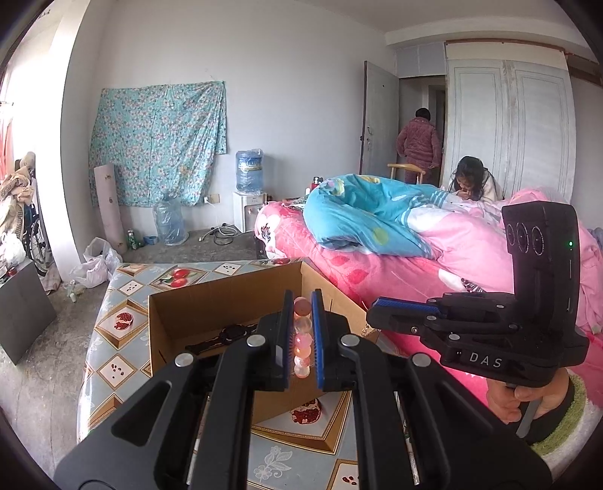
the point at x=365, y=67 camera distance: 2.16 meters
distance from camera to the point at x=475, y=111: 1.81 meters
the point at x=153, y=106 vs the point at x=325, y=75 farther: The point at x=325, y=75
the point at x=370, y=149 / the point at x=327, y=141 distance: 0.59 meters
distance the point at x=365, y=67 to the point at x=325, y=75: 0.58 meters
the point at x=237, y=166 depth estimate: 2.01 meters
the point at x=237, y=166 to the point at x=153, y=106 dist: 1.03 meters
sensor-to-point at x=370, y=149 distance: 2.61 meters
